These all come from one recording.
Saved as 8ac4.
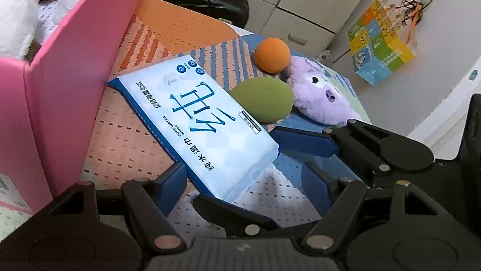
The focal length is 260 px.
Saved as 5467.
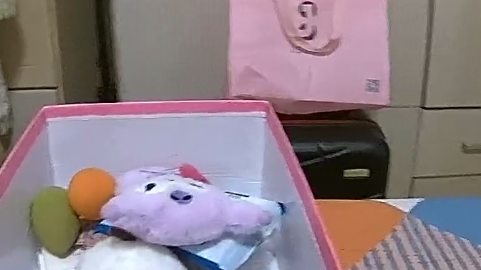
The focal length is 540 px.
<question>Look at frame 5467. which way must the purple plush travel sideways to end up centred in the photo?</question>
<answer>Right.</answer>
